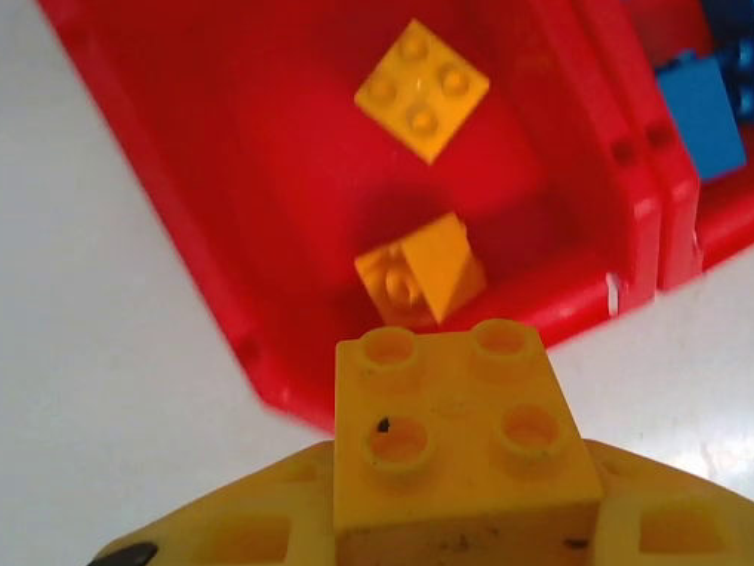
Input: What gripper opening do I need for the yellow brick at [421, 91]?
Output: 32 mm
